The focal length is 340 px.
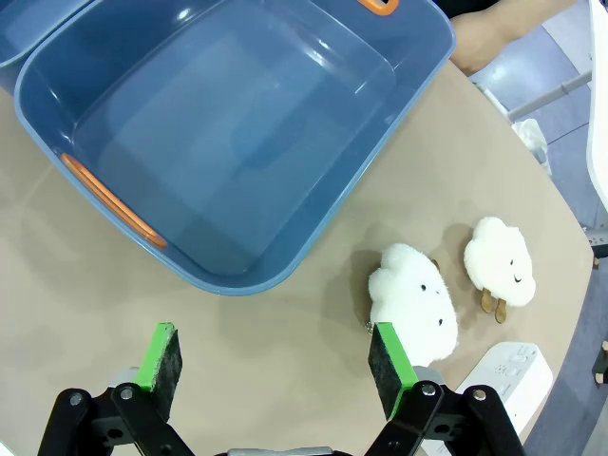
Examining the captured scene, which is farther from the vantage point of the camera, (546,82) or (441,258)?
(546,82)

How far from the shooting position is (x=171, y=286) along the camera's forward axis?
235 mm

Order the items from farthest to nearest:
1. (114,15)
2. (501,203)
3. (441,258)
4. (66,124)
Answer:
(501,203) > (441,258) > (66,124) > (114,15)

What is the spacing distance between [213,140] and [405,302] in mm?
187

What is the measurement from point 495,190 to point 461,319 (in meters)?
0.145

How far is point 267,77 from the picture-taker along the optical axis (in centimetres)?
26.9

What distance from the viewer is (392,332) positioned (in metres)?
0.126

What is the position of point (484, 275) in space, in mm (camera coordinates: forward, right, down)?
(283, 165, 38)

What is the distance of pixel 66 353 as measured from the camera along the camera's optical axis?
205 mm

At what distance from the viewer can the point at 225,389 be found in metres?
0.235

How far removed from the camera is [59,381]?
0.200 m

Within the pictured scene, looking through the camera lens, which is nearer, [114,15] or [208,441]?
[114,15]

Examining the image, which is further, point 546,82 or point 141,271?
point 546,82

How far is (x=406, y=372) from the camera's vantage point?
104mm

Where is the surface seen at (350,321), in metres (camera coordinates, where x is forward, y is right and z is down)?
(0.268, 0.036, 0.070)

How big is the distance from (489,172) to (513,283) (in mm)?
124

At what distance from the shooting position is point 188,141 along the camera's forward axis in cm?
24.6

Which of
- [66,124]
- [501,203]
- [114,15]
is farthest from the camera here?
[501,203]

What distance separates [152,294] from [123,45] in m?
0.191

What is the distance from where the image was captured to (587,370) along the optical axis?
4.167 feet

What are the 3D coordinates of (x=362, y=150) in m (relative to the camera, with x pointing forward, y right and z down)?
(0.213, 0.037, -0.054)

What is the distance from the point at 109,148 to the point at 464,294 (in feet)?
1.096

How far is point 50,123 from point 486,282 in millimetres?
376
